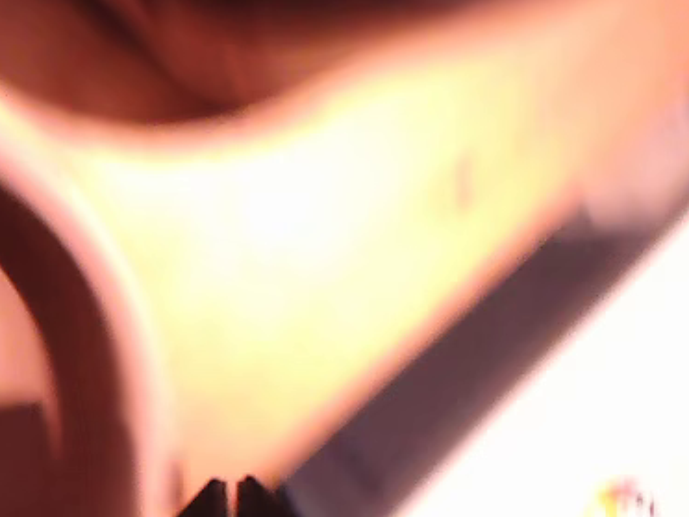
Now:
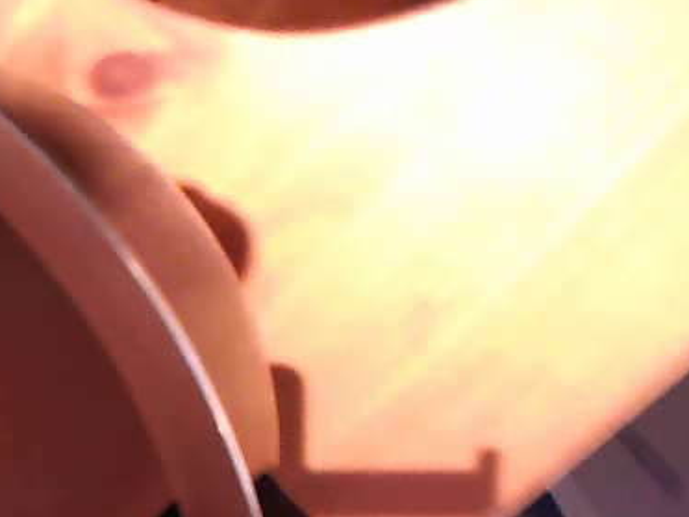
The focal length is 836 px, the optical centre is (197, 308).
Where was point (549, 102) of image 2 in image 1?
[300, 190]
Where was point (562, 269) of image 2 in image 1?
[308, 301]
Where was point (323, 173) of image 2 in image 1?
[152, 225]
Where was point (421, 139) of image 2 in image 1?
[219, 207]
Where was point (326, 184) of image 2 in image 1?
[155, 233]
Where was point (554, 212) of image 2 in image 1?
[303, 262]
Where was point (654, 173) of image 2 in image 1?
[364, 240]
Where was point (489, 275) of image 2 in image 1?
[262, 303]
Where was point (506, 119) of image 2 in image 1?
[274, 198]
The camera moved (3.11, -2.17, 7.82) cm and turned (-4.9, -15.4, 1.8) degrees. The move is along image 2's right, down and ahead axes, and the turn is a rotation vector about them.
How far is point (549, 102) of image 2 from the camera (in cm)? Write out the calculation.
Match in image 1: (300, 190)
Lens distortion: small
Without the rotation = (300, 190) rotated by (4.9, 15.4, -1.8) degrees = (541, 97)
Shift in x = 541 - 549 = -8 px, too small to triangulate
Depth ≈ 20.7 cm
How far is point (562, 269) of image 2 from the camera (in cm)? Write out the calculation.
Match in image 1: (308, 301)
Lens distortion: small
Without the rotation = (308, 301) rotated by (4.9, 15.4, -1.8) degrees = (551, 218)
Shift in y = 218 - 269 = -51 px
Pixels from centre = 218 - 308 = -90 px
Depth = (focal length * move down - pixels from centre * move ahead) / shift = (836 * (-2.17) - (-90) * 7.82) / (-51) = (-1814.12 - (-703.8)) / (-51) = -1110.32 / (-51) = 21.8 cm
